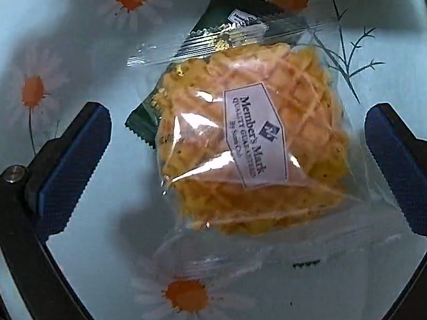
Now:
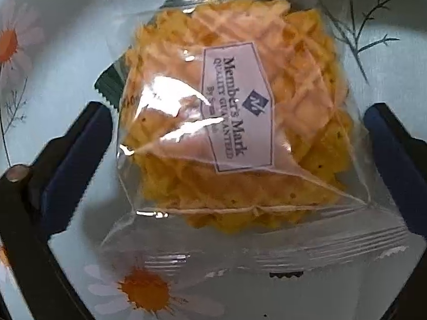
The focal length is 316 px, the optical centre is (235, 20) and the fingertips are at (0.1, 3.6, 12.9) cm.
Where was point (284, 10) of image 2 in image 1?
[285, 52]
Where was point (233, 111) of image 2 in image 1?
[252, 139]
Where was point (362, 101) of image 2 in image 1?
[355, 118]
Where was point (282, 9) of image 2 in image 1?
[283, 51]
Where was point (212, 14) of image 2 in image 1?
[226, 60]
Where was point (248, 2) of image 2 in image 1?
[255, 47]
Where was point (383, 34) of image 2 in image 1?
[370, 59]
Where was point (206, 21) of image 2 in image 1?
[222, 67]
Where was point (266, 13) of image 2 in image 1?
[271, 55]
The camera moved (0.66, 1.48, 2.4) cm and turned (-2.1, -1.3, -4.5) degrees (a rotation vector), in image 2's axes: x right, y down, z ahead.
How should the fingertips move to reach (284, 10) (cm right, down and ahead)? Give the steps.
Same point in image 1: (285, 52)
Lens distortion: small
Without the rotation = (285, 52) rotated by (2.1, 1.3, 4.5) degrees = (290, 45)
Shift in y = 45 - 10 = 35 px
Pixels from centre = 45 - 20 = 25 px
Depth = (focal length · move down - pixels from centre · move ahead) / shift = (316 · 1.48 - 25 · 2.4) / 35 = (467.68 - 60) / 35 = 407.68 / 35 = 11.6 cm
Right of the camera = (x - centre x) · depth / focal length = (284 - 235) · 11.6 / 316 = 1.8 cm
Down from the camera = (y - centre y) · depth / focal length = (10 - 20) · 11.6 / 316 = -0.4 cm
From the fingertips = (right, down, depth) - fingertips = (1.8, -0.4, 11.6) - (0.1, 3.6, 12.9) = (1.7, -4.0, -1.3) cm
Would the fingertips close on that exact spot? no
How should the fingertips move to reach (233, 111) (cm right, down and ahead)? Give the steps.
Same point in image 1: (252, 139)
Lens distortion: too large to triangulate
Estimated depth ≈ 9.4 cm
Right of the camera = (x - centre x) · depth / focal length = (233 - 235) · 9.4 / 316 = -0.1 cm
Down from the camera = (y - centre y) · depth / focal length = (111 - 20) · 9.4 / 316 = 2.7 cm
From the fingertips = (right, down, depth) - fingertips = (-0.1, 2.7, 9.4) - (0.1, 3.6, 12.9) = (-0.2, -0.9, -3.5) cm
Would the fingertips close on that exact spot? maybe
